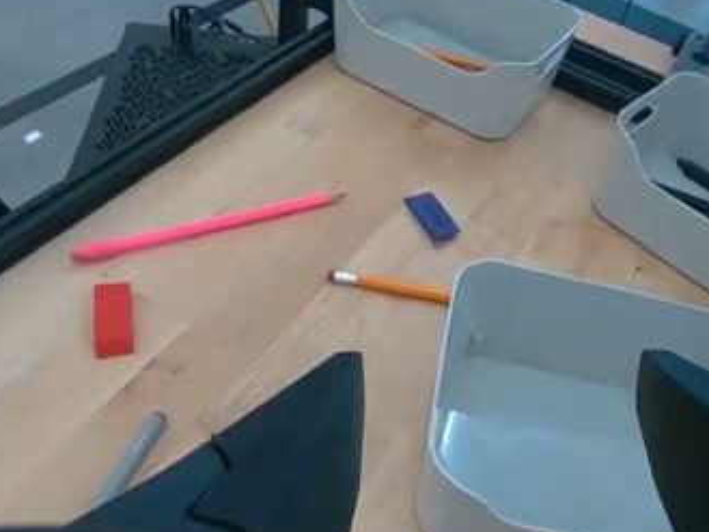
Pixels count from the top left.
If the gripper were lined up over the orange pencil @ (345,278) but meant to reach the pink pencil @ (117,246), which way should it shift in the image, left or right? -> Left.
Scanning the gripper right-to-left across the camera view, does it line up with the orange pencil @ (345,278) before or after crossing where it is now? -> After.
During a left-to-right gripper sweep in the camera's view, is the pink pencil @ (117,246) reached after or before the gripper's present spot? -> Before.
